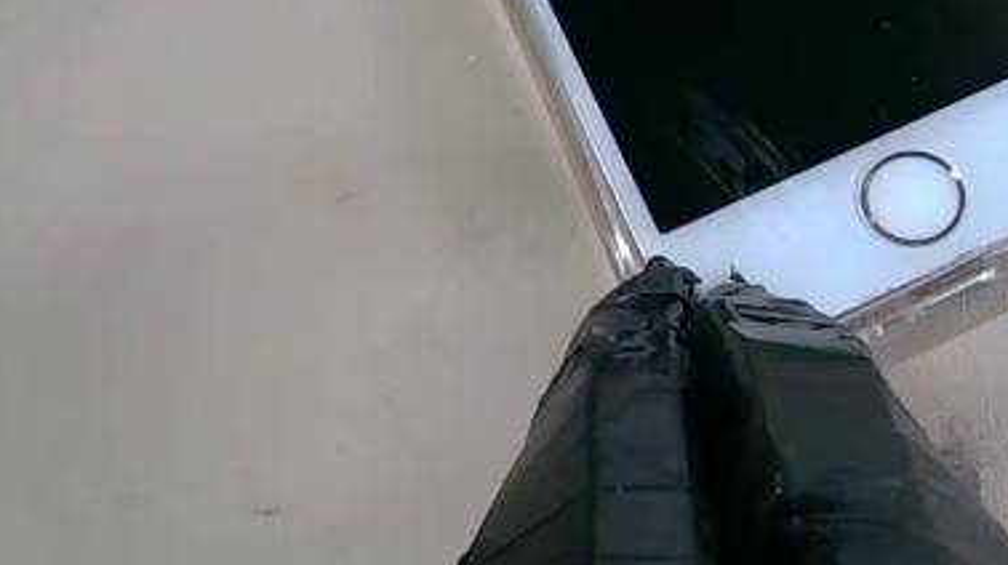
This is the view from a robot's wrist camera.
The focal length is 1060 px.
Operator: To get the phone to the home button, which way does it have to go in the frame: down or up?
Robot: down
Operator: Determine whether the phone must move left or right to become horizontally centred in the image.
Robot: left
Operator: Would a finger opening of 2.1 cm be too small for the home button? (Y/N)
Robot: N
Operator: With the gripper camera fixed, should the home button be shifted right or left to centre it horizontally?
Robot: left
